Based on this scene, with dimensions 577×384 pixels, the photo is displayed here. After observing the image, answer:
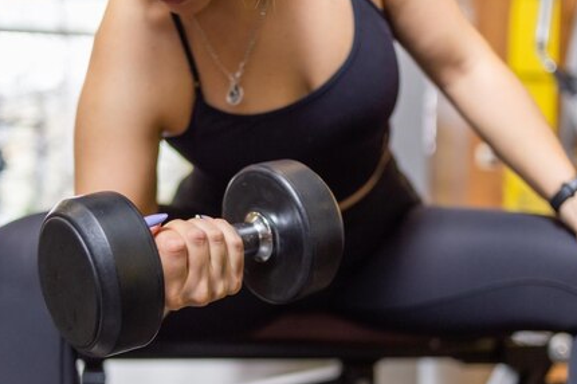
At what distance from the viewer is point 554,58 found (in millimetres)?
3548

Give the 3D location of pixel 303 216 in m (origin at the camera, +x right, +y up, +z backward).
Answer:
(0.01, -0.02, -0.58)

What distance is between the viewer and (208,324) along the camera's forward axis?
2.84ft

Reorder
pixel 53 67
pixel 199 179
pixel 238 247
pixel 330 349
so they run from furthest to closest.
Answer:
pixel 330 349, pixel 199 179, pixel 53 67, pixel 238 247

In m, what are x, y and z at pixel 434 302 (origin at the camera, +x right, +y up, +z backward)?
(0.16, -0.12, -0.89)

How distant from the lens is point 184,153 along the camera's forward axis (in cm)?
80

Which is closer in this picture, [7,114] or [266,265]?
[266,265]

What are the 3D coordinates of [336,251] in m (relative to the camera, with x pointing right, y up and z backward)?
(0.04, -0.04, -0.61)

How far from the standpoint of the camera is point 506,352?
1.14 m

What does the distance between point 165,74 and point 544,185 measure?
43 centimetres

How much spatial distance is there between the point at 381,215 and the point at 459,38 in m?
0.21

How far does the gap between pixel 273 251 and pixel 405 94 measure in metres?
1.90

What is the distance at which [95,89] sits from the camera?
69 cm

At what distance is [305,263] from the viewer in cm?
59

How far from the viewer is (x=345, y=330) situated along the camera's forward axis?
1012 mm

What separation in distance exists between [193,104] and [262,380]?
176cm

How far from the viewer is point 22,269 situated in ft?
2.39

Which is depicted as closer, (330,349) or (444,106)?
(330,349)

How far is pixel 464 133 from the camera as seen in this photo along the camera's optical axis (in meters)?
3.14

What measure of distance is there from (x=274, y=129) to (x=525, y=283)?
12.5 inches

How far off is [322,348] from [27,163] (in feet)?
1.40

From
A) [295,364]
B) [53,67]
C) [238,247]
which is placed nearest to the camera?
[238,247]
